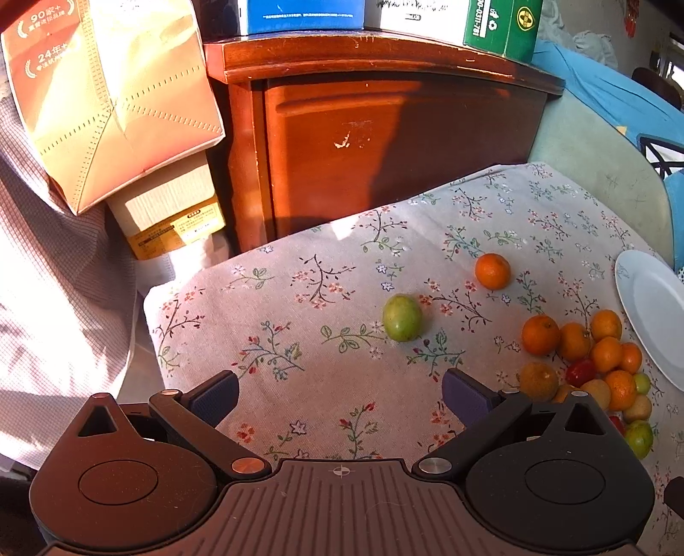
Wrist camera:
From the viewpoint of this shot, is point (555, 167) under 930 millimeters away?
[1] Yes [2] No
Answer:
1
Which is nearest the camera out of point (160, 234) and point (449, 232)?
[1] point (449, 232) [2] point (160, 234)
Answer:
1
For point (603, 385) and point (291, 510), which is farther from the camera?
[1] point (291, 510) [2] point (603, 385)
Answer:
2
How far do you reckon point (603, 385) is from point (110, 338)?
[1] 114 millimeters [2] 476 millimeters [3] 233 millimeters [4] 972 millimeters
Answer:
2
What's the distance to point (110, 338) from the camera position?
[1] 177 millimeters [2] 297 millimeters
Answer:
2
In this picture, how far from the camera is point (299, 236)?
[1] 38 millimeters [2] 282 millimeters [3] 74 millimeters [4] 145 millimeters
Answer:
2
